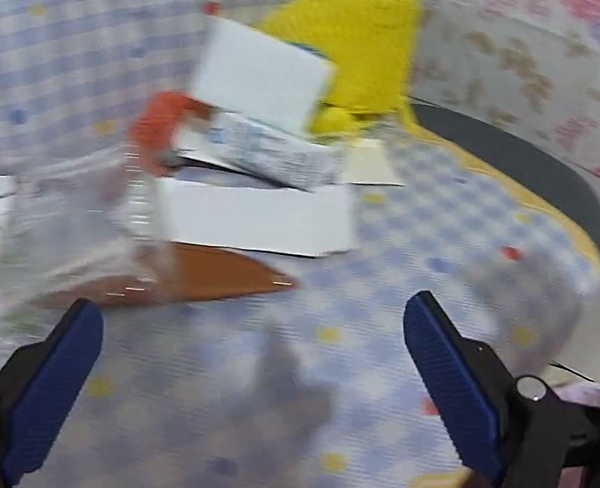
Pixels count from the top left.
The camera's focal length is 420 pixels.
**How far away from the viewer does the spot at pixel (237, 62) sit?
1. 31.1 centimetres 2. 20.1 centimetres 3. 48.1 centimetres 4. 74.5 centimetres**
1.

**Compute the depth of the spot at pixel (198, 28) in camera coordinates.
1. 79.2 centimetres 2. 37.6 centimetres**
2.

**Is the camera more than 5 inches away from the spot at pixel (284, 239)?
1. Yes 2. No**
1.

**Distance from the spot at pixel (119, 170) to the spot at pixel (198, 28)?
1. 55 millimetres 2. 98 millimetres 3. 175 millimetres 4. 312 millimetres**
3.

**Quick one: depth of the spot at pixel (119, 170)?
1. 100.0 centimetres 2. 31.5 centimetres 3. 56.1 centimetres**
2.

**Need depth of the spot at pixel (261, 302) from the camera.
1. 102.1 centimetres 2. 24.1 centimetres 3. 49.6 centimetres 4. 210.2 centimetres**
2.

